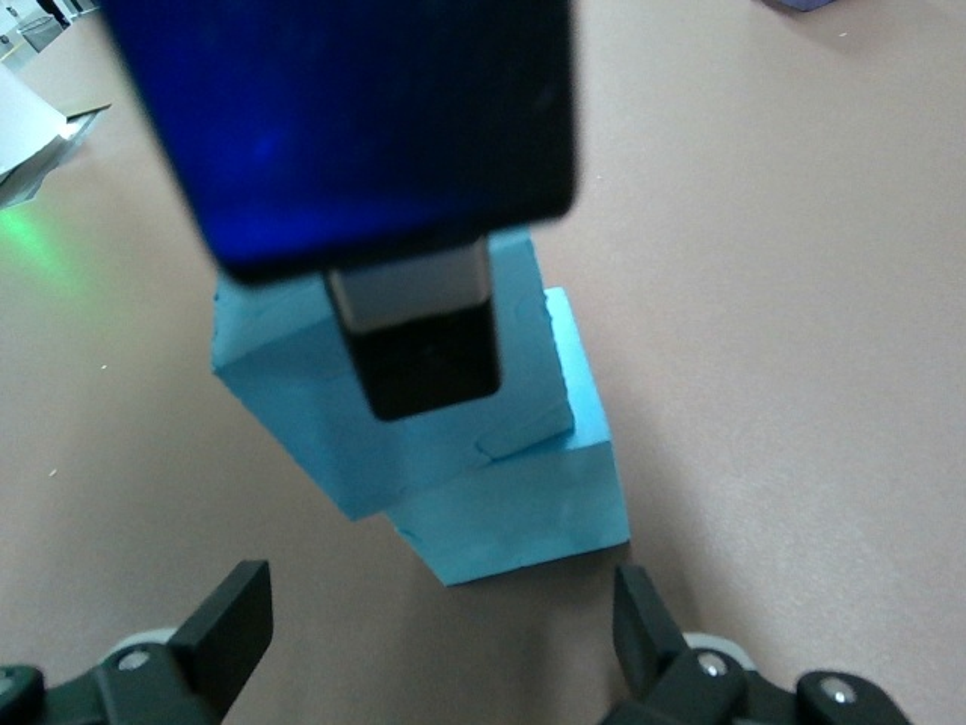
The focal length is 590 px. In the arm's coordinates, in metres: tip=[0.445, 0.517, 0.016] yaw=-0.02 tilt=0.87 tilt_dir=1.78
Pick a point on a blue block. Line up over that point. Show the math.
Blue block: at (548, 502)
Where the gripper would land: (476, 611)
Offset right in the image ≈ 0.031 m
Offset up in the image ≈ 0.015 m
Image right, in the arm's axes = (cos(yaw), sin(yaw)) = (cos(-0.02), sin(-0.02)) = (1.000, -0.020)
Image up, in the arm's axes = (-sin(yaw), cos(yaw)) = (0.020, 1.000)
Move = offset right · image right + offset up · image up = 0.031 · (1.000, -0.020) + 0.015 · (0.020, 1.000) = (0.031, 0.014) m
Goal = tip + move = (0.445, 0.517) + (0.031, 0.014) = (0.476, 0.531) m
Length of the move = √(0.031² + 0.014²) = 0.034 m
Lined up to begin with (within 0.02 m)? 0.034 ≥ 0.02, so no
